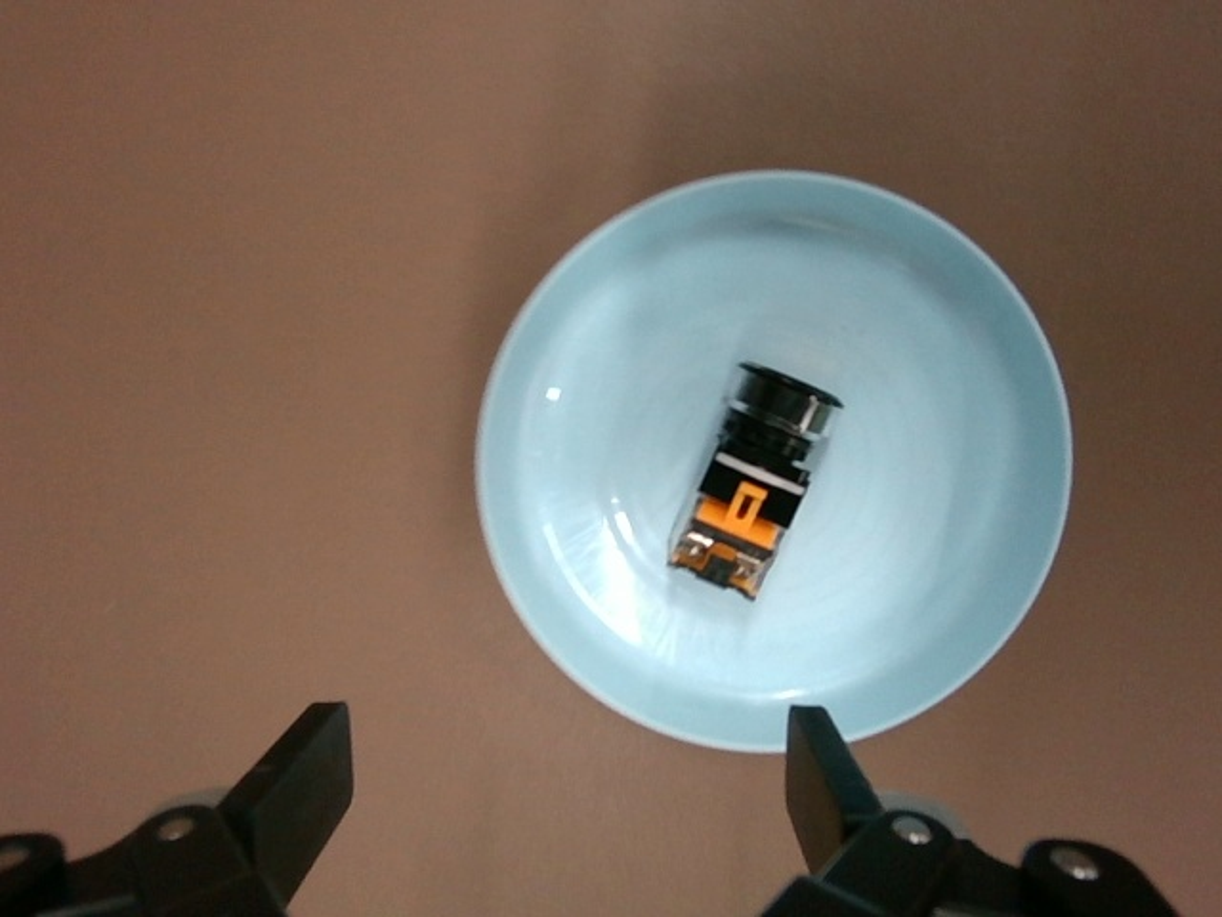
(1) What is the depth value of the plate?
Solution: about 9.7 inches
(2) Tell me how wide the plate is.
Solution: about 7.3 inches
